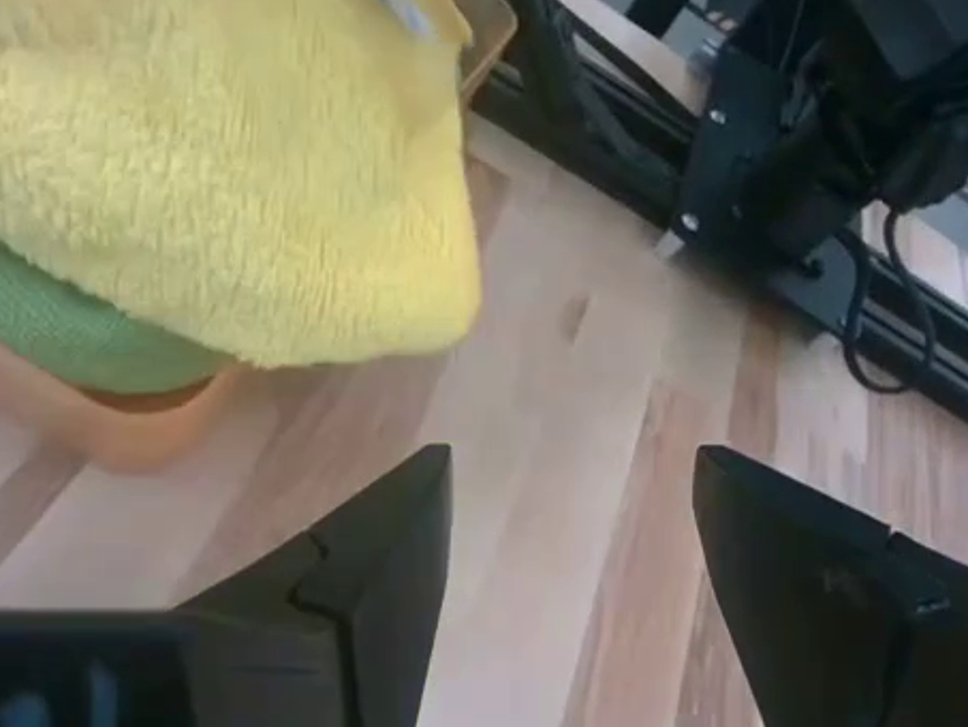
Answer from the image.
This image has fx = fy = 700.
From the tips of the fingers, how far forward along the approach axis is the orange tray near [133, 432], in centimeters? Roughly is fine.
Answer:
About 8 centimeters, forward only.
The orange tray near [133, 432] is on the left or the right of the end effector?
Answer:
Left, no doubt.
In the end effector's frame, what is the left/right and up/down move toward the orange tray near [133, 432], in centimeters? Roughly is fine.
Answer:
It's 12 centimeters left and 4 centimeters down.
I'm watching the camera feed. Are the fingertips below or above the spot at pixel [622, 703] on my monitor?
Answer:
The fingertips appear above the spot at pixel [622, 703] in the shot.
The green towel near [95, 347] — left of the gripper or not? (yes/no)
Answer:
yes
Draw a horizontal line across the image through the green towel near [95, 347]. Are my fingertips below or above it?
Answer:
In the image, the fingertips are below the green towel near [95, 347].
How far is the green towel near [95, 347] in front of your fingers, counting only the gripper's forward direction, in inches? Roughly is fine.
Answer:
Around 3 inches to go.
